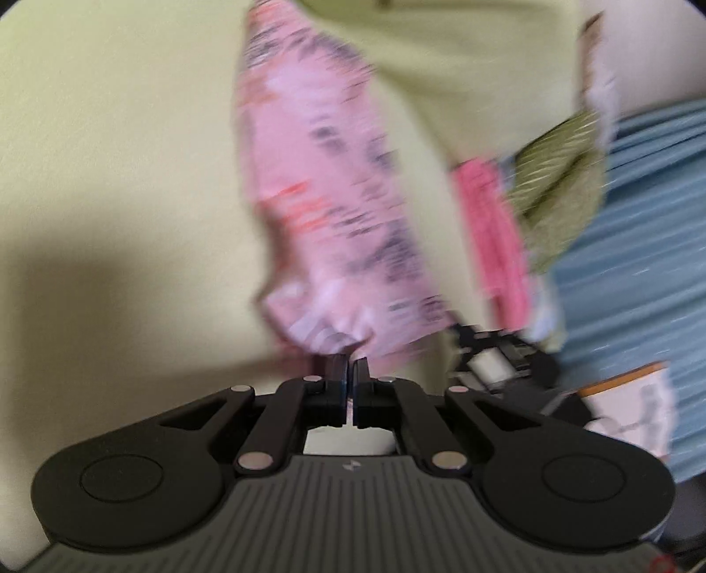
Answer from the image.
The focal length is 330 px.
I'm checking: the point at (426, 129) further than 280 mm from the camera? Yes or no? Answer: yes
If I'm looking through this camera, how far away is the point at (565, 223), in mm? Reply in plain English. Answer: The point at (565, 223) lies at roughly 711 mm from the camera.
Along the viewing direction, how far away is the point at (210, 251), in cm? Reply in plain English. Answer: From the viewpoint of this photo, the point at (210, 251) is 13.6 cm away.
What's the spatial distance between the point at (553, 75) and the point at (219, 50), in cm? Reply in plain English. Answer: The actual distance between the point at (553, 75) and the point at (219, 50) is close to 73.5 cm.
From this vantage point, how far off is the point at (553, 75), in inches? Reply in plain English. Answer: From the viewpoint of this photo, the point at (553, 75) is 20.9 in away.
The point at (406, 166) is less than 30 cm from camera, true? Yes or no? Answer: no
